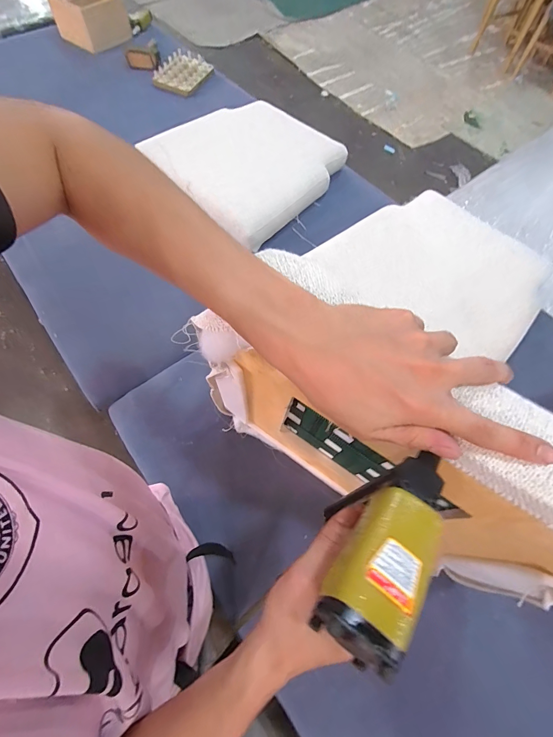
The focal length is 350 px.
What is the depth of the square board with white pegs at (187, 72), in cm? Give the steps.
Opposite edges: (199, 55), (166, 91)
Actual span ≈ 18.4 cm
Span in the image = √((199 − 166)² + (91 − 55)²) = 49 px
Distance = focal length × actual span ÷ span in the image = 350 × 18.4 ÷ 49 = 131.4 cm
